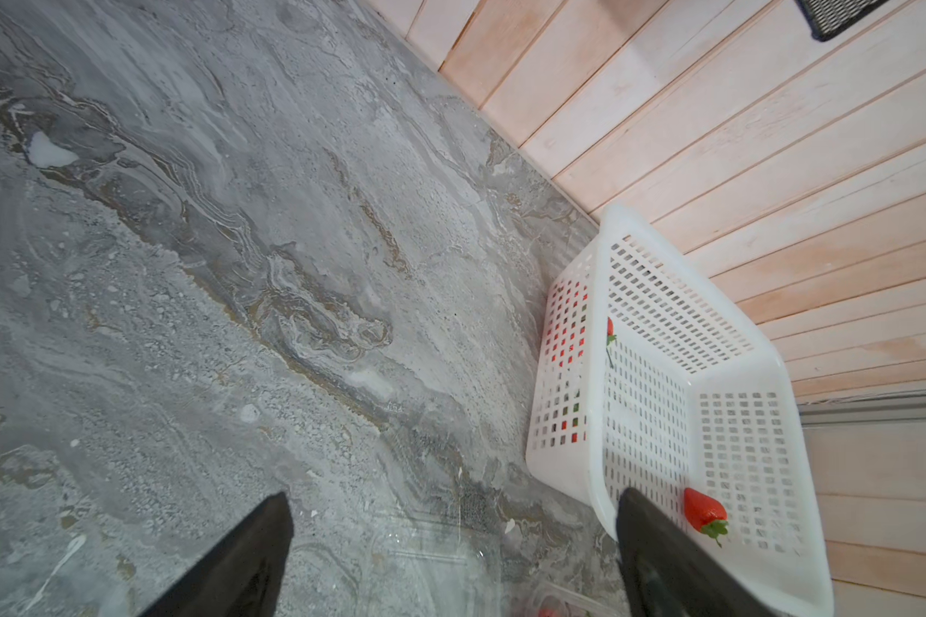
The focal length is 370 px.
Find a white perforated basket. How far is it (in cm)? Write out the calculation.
Pixel: (646, 259)
Opposite edges: (546, 314), (822, 530)
Apparent span = √((822 − 546)² + (530 − 314)²) = 350 px
Real span ≈ 33.0 cm
Depth = focal length × real span / apparent span = 370 × 33.0 / 350 = 34.9 cm
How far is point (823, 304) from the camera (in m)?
0.543
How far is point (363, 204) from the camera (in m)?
0.313
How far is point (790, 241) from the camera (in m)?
0.483
